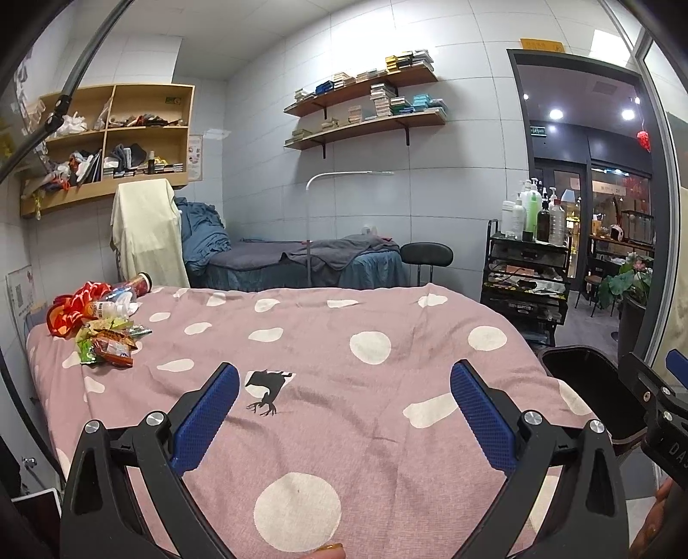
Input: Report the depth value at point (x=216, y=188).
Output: Roughly 108 in.
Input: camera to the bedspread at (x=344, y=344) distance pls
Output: Roughly 17 in.
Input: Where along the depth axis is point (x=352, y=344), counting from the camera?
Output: Roughly 17 in.
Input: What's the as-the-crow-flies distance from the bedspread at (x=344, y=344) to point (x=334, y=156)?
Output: Roughly 68 in.
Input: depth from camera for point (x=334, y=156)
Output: Roughly 70 in.
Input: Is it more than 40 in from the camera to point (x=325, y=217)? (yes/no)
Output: Yes.
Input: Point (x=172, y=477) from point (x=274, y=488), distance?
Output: Roughly 6 in.
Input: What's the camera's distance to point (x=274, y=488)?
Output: Roughly 6 in.
